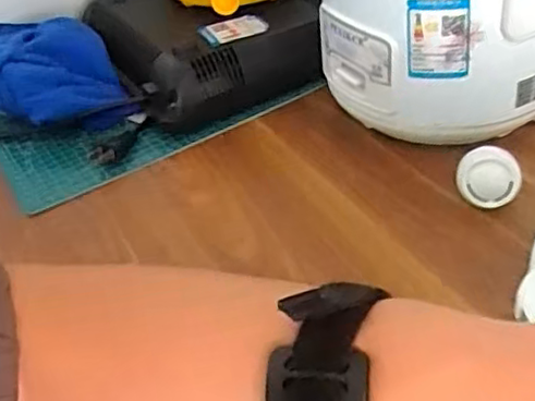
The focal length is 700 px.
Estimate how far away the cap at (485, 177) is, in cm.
51.7
